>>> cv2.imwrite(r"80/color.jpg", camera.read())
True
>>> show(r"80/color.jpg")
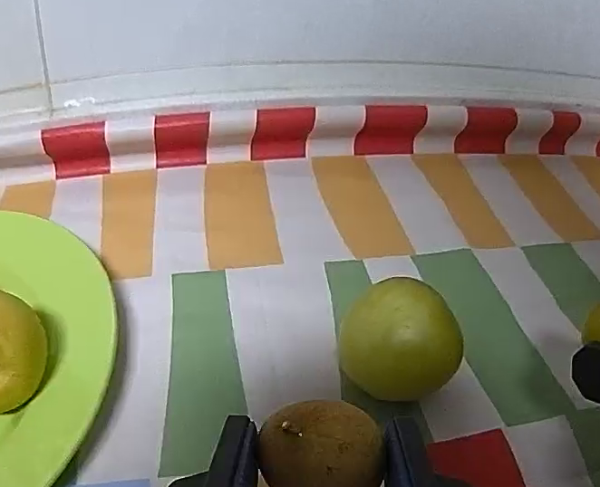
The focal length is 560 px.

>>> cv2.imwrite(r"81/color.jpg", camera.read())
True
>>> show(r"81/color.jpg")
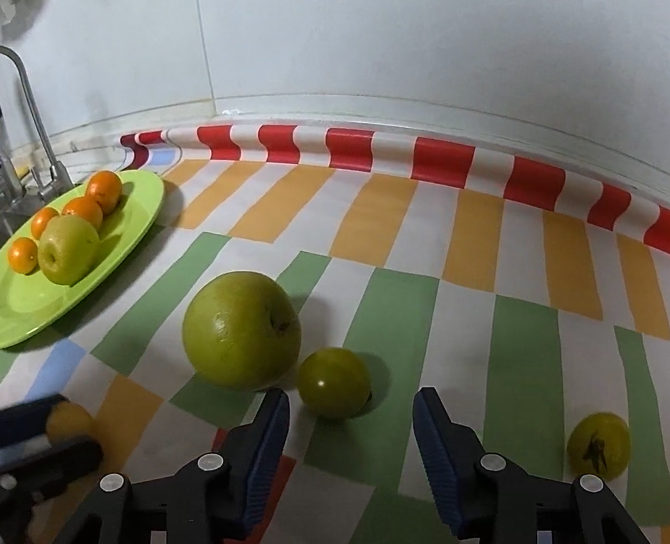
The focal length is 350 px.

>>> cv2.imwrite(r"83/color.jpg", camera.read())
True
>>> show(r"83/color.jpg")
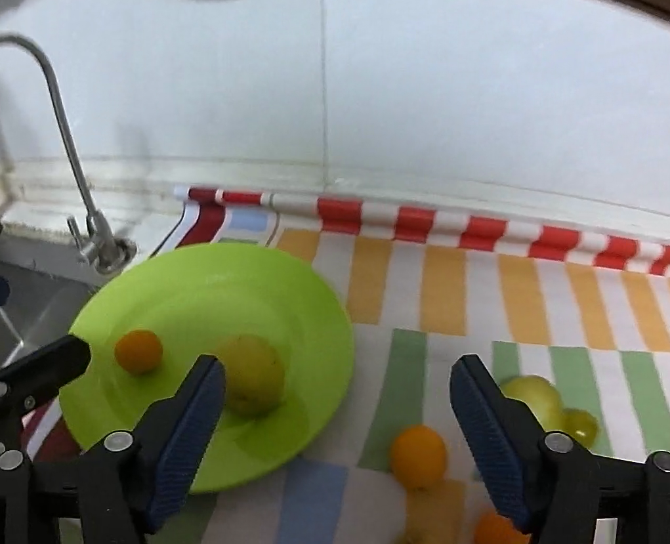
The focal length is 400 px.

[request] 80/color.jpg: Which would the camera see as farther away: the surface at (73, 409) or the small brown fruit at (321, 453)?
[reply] Of the surface at (73, 409) and the small brown fruit at (321, 453), the more remote from the camera is the surface at (73, 409).
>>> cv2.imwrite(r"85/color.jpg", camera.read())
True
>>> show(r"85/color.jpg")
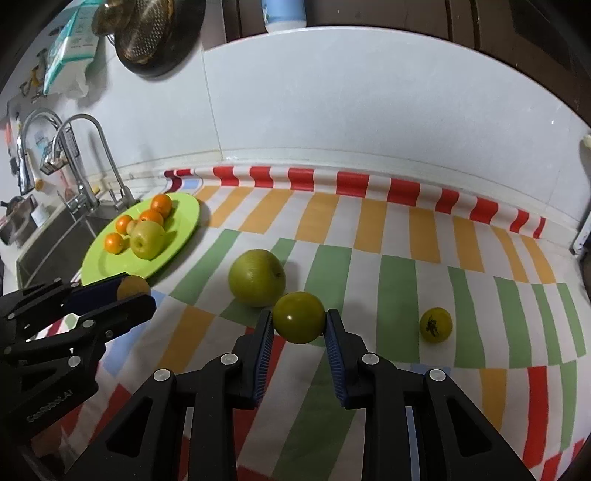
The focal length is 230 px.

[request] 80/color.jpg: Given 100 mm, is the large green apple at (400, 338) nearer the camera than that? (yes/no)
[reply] no
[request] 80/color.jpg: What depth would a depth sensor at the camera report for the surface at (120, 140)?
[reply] The camera's distance to the surface at (120, 140) comes out to 341 mm.
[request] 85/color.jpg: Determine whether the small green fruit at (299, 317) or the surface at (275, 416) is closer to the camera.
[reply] Of the small green fruit at (299, 317) and the surface at (275, 416), nearest the camera position is the small green fruit at (299, 317).
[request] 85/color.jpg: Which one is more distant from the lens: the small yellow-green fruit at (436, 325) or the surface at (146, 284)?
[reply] Between the small yellow-green fruit at (436, 325) and the surface at (146, 284), the more distant from the lens is the small yellow-green fruit at (436, 325).
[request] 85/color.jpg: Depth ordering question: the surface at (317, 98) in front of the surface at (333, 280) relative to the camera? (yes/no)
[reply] no
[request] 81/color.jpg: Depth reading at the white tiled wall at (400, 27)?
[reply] Along the camera's viewing axis, the white tiled wall at (400, 27) is 212 mm out.
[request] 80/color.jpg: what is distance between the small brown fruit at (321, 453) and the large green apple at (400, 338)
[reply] Measured in 3D, the distance from the small brown fruit at (321, 453) to the large green apple at (400, 338) is 99 mm.
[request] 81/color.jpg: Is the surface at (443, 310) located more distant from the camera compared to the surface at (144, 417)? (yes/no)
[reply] yes
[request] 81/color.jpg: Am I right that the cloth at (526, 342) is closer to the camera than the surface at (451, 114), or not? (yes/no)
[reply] yes
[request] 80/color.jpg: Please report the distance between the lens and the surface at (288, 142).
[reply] Relative to the camera, the surface at (288, 142) sits at a depth of 372 mm.
